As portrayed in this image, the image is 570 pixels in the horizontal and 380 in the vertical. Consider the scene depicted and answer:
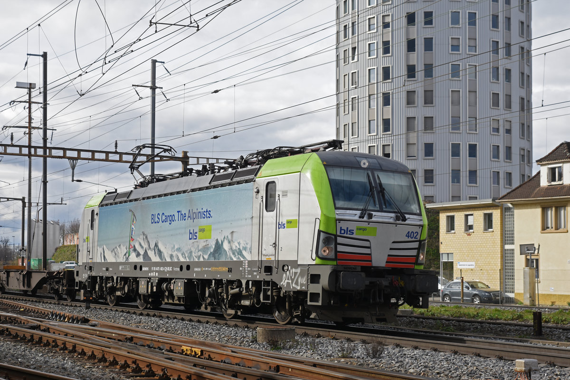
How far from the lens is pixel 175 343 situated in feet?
37.2

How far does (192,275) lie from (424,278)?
6467 millimetres

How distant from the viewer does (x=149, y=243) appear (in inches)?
779

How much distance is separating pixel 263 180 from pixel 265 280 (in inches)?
87.8

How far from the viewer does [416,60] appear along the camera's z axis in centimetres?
6259

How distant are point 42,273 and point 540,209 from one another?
26.0m

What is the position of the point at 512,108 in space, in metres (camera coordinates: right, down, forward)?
(21.88, -7.87, 64.12)

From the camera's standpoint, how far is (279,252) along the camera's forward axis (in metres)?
14.3

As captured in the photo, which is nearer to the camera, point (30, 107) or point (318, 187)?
point (318, 187)

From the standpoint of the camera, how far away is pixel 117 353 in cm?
1006

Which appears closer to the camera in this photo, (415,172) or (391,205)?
(391,205)

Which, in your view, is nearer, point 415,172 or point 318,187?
point 318,187

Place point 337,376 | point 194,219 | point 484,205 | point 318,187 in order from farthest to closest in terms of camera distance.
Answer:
point 484,205, point 194,219, point 318,187, point 337,376

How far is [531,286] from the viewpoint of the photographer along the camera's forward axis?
3278 centimetres

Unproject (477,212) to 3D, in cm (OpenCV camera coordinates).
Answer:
(1211, 142, 4197)

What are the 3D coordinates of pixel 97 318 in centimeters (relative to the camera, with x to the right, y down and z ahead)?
(-514, 351, 1833)

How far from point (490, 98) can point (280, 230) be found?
53318mm

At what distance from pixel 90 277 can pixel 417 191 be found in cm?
1372

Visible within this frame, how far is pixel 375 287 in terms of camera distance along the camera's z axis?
13508 millimetres

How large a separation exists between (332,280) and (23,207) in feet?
163

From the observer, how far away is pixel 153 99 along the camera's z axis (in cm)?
3366

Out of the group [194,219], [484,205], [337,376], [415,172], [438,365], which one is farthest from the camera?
[415,172]

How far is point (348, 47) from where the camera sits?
6656 centimetres
